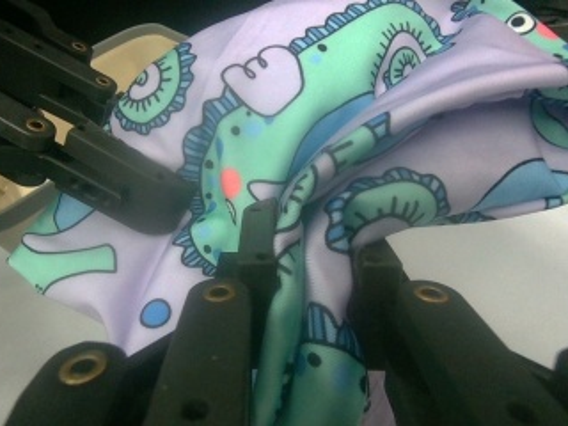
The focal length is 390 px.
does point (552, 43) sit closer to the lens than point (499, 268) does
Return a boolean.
true
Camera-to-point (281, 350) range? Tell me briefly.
Point (281, 350) sits about 74 millimetres away.
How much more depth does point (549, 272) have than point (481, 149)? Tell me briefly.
It's 189 millimetres farther away.
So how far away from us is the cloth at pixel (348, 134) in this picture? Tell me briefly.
The camera is 84 millimetres from the cloth at pixel (348, 134).
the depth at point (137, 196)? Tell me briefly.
Point (137, 196) sits about 96 millimetres away.
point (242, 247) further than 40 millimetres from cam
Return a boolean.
true
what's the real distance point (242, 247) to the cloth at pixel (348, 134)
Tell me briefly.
It comes to 33 millimetres.
